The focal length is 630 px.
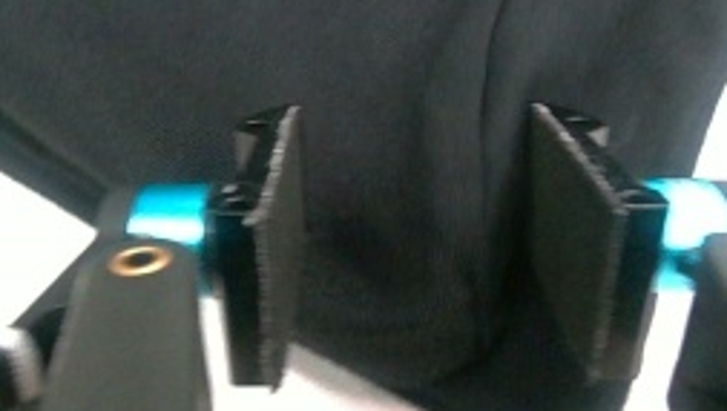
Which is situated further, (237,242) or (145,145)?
(145,145)

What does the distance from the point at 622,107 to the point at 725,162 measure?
3.6cm

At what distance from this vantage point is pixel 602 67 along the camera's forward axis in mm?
145

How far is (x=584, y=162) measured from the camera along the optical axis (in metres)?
0.093

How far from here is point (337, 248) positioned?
0.148 metres

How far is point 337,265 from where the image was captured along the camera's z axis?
14.6cm

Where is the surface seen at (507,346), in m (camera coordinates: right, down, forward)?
(0.030, 0.029, 0.131)

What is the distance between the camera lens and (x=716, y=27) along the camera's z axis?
145 mm

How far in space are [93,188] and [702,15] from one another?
0.159 meters

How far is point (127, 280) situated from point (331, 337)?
7.4 centimetres

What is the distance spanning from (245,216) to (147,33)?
0.108 m

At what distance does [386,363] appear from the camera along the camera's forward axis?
5.27 inches

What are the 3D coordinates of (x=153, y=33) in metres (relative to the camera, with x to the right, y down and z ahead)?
(-0.057, -0.047, 0.169)

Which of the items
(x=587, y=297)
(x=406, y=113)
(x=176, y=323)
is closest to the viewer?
(x=176, y=323)

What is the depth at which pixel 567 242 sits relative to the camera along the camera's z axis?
0.099 meters

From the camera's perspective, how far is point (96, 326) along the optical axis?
6.4 cm

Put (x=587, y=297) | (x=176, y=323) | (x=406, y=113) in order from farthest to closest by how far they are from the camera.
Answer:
(x=406, y=113), (x=587, y=297), (x=176, y=323)

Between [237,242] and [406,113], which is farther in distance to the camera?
[406,113]

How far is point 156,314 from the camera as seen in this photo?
2.58 inches

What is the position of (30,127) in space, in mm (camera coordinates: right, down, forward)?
(-91, -21, 170)

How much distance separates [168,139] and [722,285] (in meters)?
0.134

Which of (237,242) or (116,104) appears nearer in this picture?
(237,242)

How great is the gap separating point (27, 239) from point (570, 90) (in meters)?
0.142
